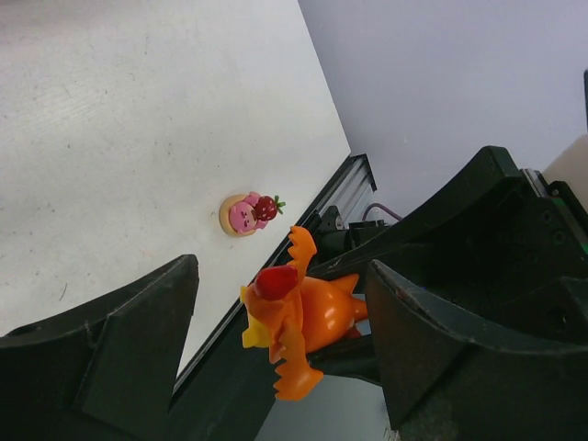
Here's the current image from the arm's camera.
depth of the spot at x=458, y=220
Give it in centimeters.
16.8 cm

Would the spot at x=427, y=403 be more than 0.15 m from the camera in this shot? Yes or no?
no

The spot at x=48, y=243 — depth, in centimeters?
28.2 cm

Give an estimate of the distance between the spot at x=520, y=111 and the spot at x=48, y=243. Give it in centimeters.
72.3 cm

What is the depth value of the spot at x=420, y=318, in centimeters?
8.5 cm

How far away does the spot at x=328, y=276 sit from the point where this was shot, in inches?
7.6 in

